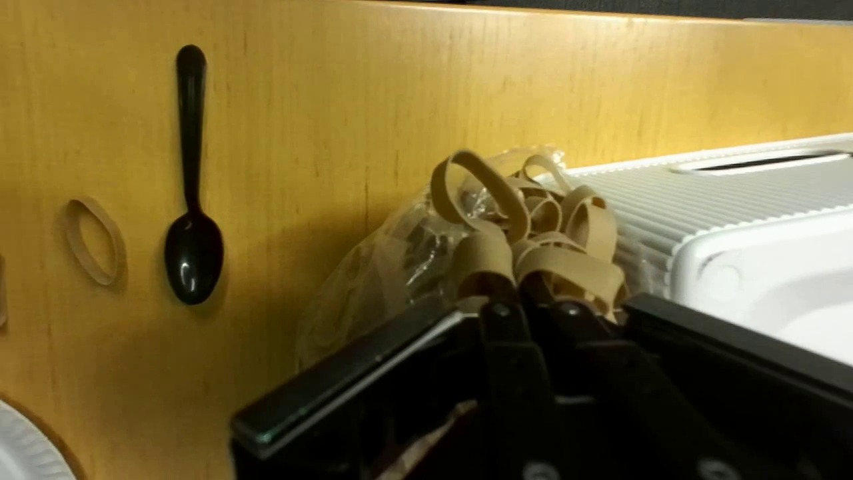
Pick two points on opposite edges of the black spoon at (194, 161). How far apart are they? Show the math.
Actual span ≈ 15.5 cm
Opposite edges: (194, 45), (194, 305)
Apparent span = 305 - 45 = 260 px
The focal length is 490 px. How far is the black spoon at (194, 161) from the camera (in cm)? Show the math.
Distance from the camera = focal length * actual span / apparent span = 490 * 15.5 / 260 = 29.2 cm
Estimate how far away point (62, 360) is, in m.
0.32
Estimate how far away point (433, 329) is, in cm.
11.6
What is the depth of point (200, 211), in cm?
30.2
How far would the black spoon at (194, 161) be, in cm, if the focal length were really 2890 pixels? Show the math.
Distance from the camera = focal length * actual span / apparent span = 2890 * 15.5 / 260 = 172.3 cm
